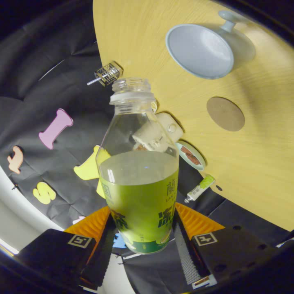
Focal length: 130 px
**Question:** What is the depth value of the point at [232, 135] (inches)? Just the number.
**Answer:** 12.7

**Question:** From the camera, how far is the uncapped juice bottle at [139, 183] (inches)? Just the number.
**Answer:** 3.1

**Question:** The coaster at [225, 114] is how far from the camera (inches)? Just the number.
**Answer:** 11.0

**Question:** Which is at a greater distance from the camera, the point at [105, 100] or the point at [192, 85]?
**Answer:** point at [105, 100]

**Question:** Please tell me the depth of the point at [89, 232] as seen from the camera. In inches, please. Just the number.
**Answer:** 2.8

**Question:** delta depth the point at [89, 73] vs the point at [152, 239] (inches)? Just the number.
**Answer:** 21.2

